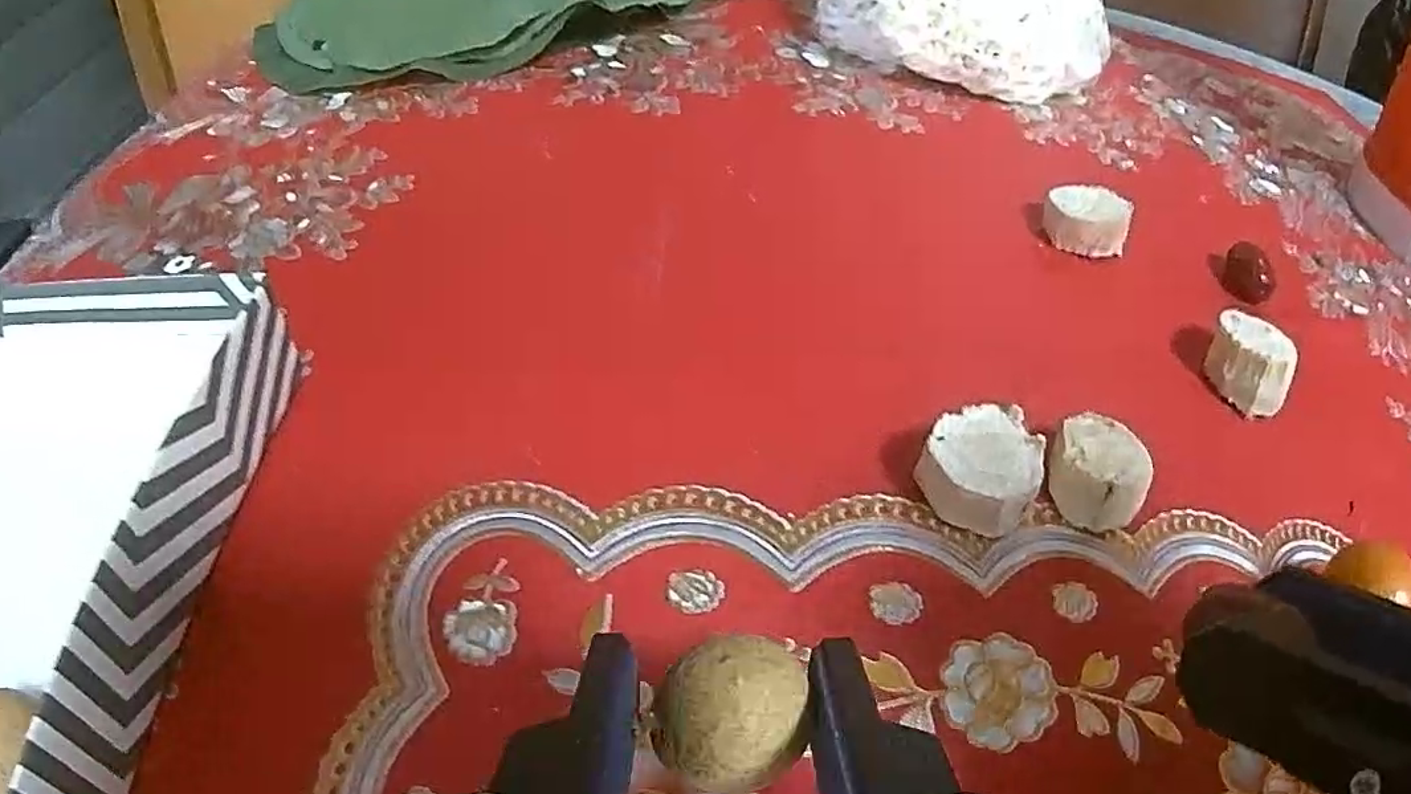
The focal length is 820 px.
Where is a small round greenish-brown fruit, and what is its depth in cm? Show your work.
Pixel: (731, 703)
Endpoints: (731, 635), (731, 793)
Apparent size = 793 − 635 = 158 px
Physical size ≈ 2.2 cm
Distance from the camera = focal length × physical size ÷ apparent size = 820 × 2.2 ÷ 158 = 11.4 cm
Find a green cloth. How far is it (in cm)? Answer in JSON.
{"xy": [460, 27], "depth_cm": 35.5}
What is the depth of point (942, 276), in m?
0.259
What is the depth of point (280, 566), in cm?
17.6
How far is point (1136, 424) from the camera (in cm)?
22.0
